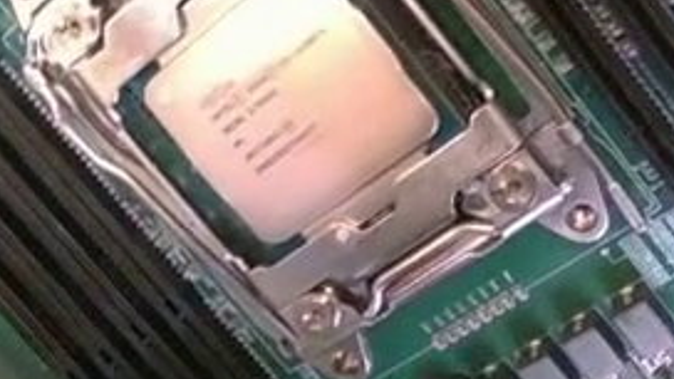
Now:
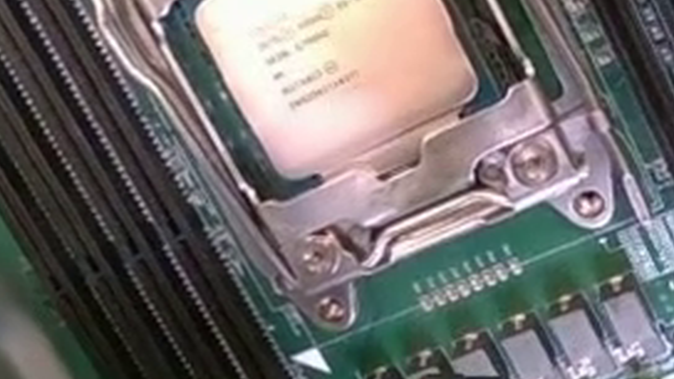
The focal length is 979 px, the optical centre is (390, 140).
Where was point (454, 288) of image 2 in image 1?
[463, 323]
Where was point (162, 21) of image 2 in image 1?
[116, 107]
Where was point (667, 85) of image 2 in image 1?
[637, 82]
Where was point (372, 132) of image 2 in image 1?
[344, 182]
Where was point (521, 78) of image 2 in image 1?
[482, 102]
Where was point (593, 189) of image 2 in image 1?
[583, 201]
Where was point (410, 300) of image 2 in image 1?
[421, 342]
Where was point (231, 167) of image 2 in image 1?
[214, 239]
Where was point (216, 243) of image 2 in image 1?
[220, 315]
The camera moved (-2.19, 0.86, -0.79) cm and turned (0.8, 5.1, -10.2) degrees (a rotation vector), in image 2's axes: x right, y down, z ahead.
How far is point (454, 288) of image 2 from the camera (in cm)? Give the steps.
Same point in image 1: (463, 323)
Lens distortion: small
With the camera's turn undone = (463, 323) rotated by (-0.8, -5.1, 10.2) degrees = (341, 339)
Parallax in x = 341 - 454 = -113 px
Pixels from centre = 341 - 390 = -49 px
Depth = (focal length × move right - pixels from centre × move ahead) / parallax = (979 × (-2.19) - (-49) × (-0.79)) / (-113) = (-2144.01 - 38.71) / (-113) = -2182.72 / (-113) = 19.3 cm
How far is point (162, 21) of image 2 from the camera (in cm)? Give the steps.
Same point in image 1: (116, 107)
Lens distortion: small
With the camera's turn undone = (116, 107) rotated by (-0.8, -5.1, 10.2) degrees = (29, 63)
Parallax in x = 29 - 162 = -133 px
Pixels from centre = 29 - 390 = -361 px
Depth = (focal length × move right - pixels from centre × move ahead) / parallax = (979 × (-2.19) - (-361) × (-0.79)) / (-133) = (-2144.01 - 285.19) / (-133) = -2429.2 / (-133) = 18.3 cm
